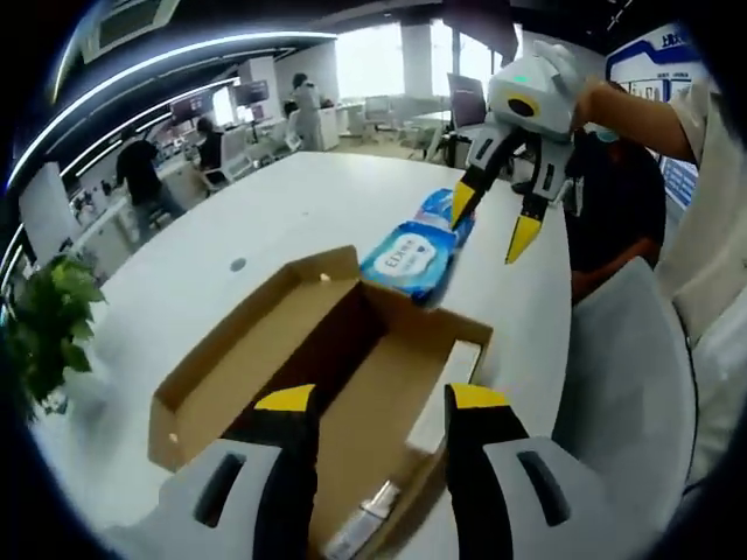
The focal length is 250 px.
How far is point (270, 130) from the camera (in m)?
2.537
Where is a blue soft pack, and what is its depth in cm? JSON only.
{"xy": [409, 263], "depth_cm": 36.4}
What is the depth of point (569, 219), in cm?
84.9
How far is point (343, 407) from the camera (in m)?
0.248
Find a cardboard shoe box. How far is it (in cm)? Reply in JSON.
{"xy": [335, 331], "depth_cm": 25.7}
